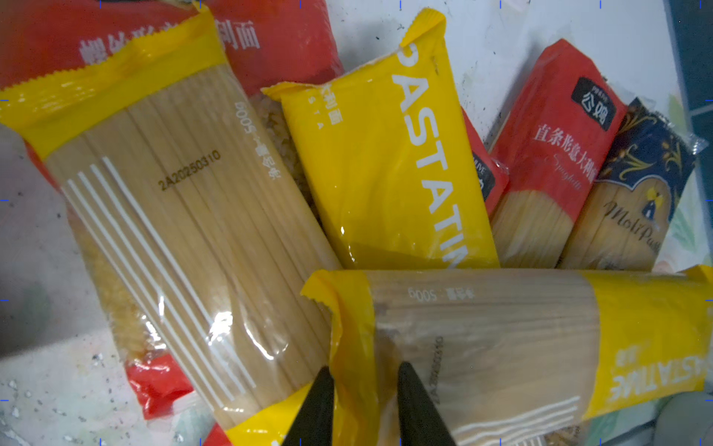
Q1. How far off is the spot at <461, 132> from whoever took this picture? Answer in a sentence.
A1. That's 12.8 centimeters.

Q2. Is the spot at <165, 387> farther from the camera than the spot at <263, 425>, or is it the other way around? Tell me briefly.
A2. Looks like the spot at <165, 387>.

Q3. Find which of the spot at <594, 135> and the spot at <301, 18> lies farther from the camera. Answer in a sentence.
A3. The spot at <594, 135> is the more distant one.

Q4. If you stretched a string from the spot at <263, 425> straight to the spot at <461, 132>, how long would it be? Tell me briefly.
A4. Somewhere around 15.1 centimeters.

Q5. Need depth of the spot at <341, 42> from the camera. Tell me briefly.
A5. 18.2 centimeters.

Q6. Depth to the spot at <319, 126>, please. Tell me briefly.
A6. Maybe 11.7 centimeters.

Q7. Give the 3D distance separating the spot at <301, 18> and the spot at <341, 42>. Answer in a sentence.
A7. My estimate is 4.8 centimeters.

